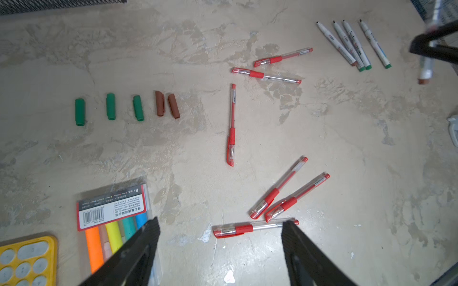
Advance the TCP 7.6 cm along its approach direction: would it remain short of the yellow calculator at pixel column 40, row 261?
no

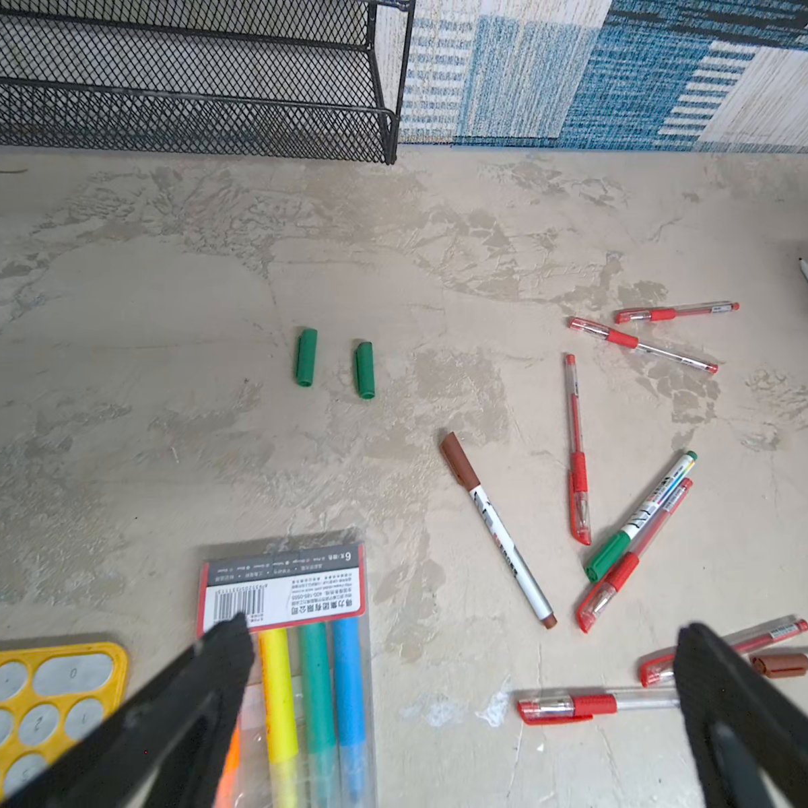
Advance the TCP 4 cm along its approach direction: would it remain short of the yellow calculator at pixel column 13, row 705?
yes

